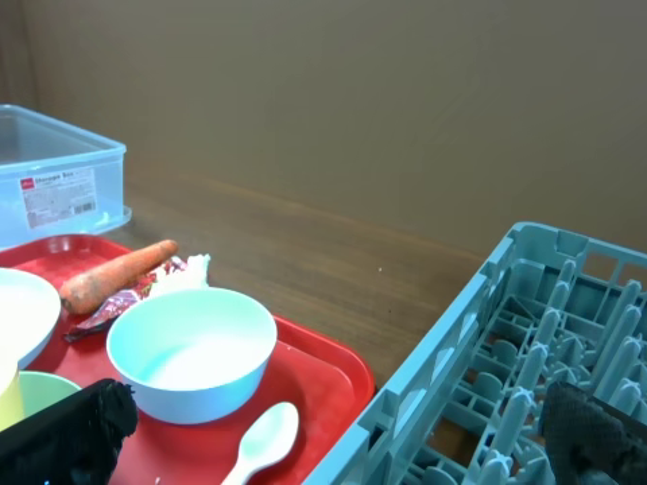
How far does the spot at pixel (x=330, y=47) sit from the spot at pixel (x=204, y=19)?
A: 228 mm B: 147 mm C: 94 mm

A: 228 mm

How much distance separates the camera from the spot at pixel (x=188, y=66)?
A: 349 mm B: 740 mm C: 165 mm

B: 740 mm

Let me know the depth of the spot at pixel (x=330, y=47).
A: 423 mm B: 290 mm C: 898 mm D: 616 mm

D: 616 mm

